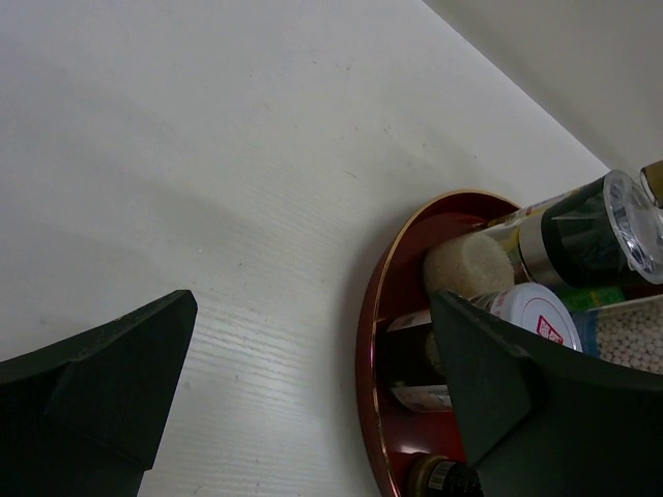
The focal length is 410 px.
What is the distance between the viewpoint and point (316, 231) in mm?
263

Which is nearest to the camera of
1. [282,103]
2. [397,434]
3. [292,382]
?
[292,382]

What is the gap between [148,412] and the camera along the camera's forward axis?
0.369 feet

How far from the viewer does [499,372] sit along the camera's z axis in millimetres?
91

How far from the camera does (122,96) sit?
8.60 inches

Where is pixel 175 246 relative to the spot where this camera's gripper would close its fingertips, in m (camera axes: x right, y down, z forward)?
(-0.072, -0.020, 0.060)

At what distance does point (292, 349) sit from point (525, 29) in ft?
1.60

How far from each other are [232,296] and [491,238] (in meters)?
0.17

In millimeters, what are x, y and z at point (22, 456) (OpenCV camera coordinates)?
(-51, 34, 67)

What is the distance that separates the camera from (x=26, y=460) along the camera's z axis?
68mm

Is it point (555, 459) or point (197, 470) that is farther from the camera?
point (197, 470)

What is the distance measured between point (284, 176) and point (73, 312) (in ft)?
0.47

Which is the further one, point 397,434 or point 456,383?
point 397,434

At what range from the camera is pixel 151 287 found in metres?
0.20

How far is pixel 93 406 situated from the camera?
0.283 ft

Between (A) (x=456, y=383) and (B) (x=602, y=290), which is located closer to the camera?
(A) (x=456, y=383)

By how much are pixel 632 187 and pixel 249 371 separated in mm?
227

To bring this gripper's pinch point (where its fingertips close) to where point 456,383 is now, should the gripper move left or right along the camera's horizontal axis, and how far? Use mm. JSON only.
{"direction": "right", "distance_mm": 45}

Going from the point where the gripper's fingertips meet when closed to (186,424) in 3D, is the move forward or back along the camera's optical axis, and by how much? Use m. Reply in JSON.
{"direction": "forward", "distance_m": 0.038}

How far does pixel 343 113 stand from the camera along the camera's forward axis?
1.023ft

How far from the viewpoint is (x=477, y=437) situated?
0.346 feet

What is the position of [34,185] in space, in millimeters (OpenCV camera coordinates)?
(-132, -31, 183)

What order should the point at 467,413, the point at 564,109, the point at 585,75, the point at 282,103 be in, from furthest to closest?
1. the point at 564,109
2. the point at 585,75
3. the point at 282,103
4. the point at 467,413

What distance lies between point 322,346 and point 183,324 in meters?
0.11

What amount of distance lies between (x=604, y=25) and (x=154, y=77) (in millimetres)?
503

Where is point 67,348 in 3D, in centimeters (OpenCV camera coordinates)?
(-5.8, 2.1, 9.0)

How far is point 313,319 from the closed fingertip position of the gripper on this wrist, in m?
0.10
